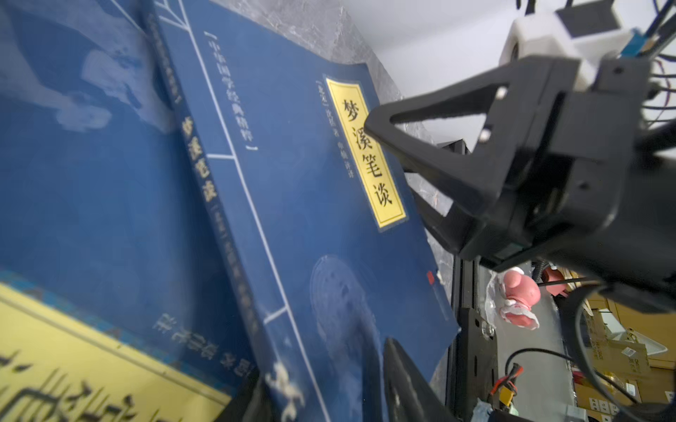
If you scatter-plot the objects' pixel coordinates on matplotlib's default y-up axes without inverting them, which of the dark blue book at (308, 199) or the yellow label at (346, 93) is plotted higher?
the dark blue book
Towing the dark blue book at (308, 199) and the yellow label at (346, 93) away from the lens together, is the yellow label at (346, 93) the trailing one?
no
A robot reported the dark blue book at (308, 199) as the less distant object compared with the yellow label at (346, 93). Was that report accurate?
yes
